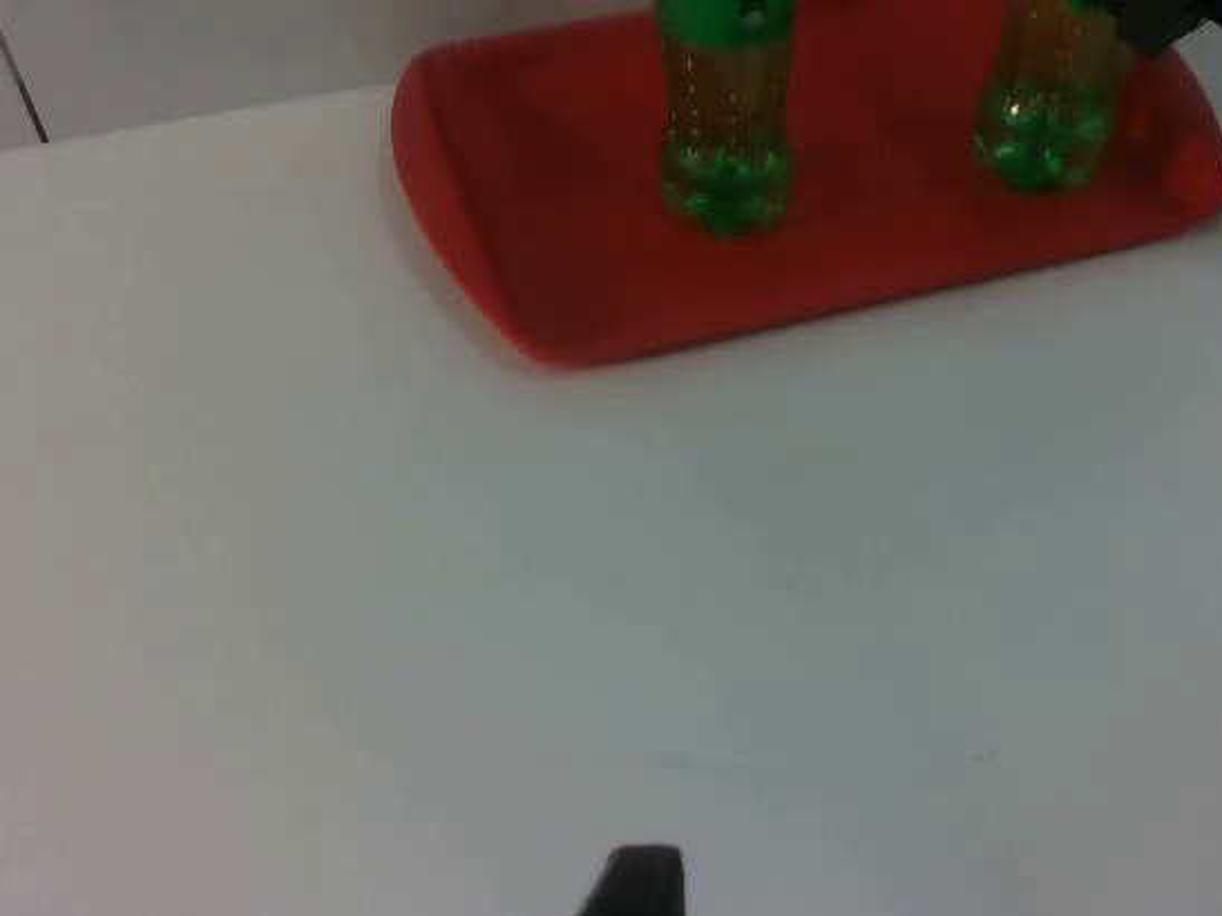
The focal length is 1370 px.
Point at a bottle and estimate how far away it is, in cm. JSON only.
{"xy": [727, 168], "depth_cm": 61.5}
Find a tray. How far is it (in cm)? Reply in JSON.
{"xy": [523, 132], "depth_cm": 68.5}
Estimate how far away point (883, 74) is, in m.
0.726
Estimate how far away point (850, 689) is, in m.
0.479
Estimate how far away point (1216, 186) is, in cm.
64.7
